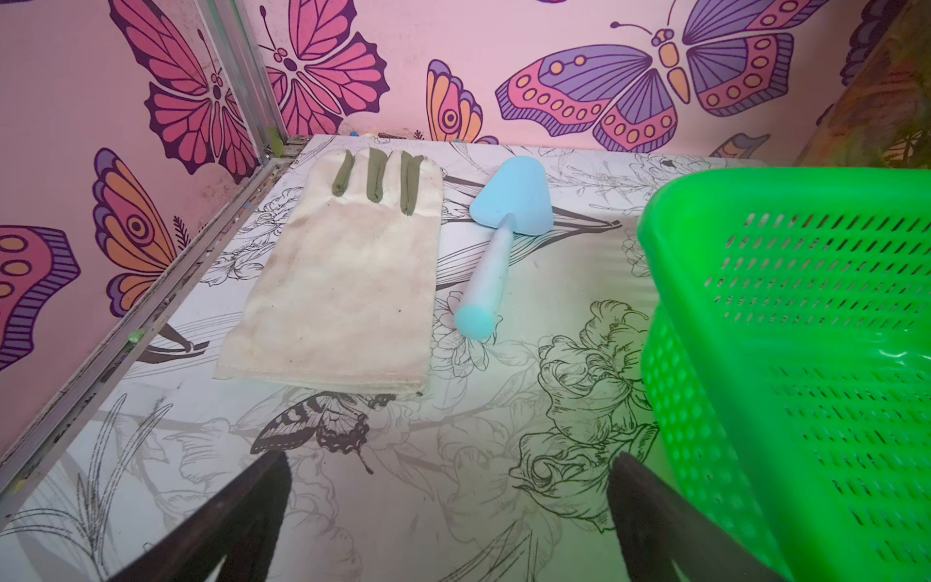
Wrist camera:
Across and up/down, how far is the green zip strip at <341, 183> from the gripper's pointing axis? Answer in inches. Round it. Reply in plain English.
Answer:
The sideways and vertical offset from the gripper's axis to the green zip strip at <341, 183> is 4 inches left and 1 inch up.
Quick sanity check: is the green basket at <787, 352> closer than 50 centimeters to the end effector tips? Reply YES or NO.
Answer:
YES.
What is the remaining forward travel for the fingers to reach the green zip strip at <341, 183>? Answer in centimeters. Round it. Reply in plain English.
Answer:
For the fingertips to be even with the green zip strip at <341, 183>, the arm must advance 25 centimeters.
